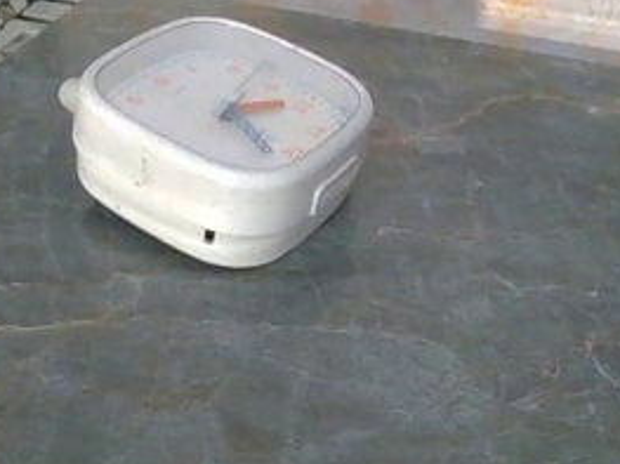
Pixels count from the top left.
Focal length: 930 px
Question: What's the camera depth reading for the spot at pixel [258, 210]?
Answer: 12 in.

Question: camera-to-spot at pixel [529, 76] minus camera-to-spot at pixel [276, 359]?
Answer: 7 in.

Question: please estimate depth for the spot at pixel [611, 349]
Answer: 11 in.

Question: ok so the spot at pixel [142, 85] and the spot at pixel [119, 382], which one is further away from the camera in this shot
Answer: The spot at pixel [142, 85].

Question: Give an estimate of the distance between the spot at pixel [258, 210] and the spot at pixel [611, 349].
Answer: 5 in.

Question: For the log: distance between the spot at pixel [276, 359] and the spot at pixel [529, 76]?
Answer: 9 in.

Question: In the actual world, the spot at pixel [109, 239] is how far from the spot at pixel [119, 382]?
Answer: 3 in.

